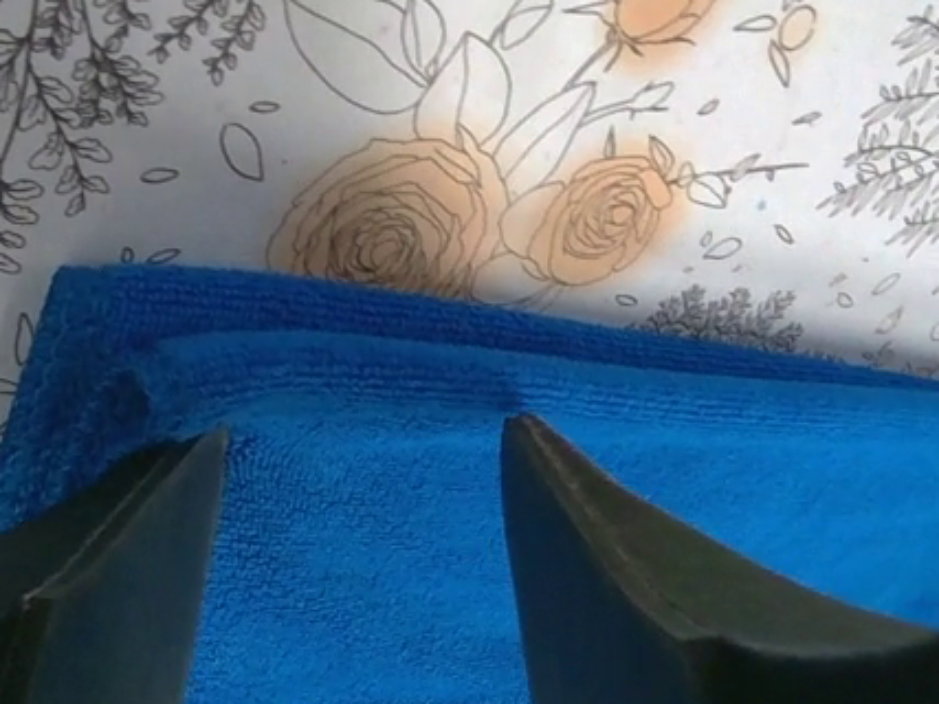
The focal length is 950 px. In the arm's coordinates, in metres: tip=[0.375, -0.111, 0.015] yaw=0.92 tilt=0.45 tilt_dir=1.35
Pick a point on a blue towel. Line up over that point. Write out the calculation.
Blue towel: at (865, 474)
Going straight down, the gripper lands at: (357, 426)
Gap right in the picture ≈ 0.140 m
Gap up in the picture ≈ -0.078 m
Picture right, in the arm's axes = (cos(yaw), sin(yaw)) = (cos(0.92), sin(0.92)) = (0.606, 0.796)
Picture up, in the arm's axes = (-sin(yaw), cos(yaw)) = (-0.796, 0.606)
Move = gap right × picture right + gap up × picture up = 0.140 × (0.606, 0.796) + (-0.078) × (-0.796, 0.606) = (0.147, 0.064) m
New position = tip + move = (0.375, -0.111) + (0.147, 0.064) = (0.522, -0.047) m
Length of the move = √(0.147² + 0.064²) = 0.160 m
Lined up to begin with (within 0.02 m)? 0.160 ≥ 0.02, so no
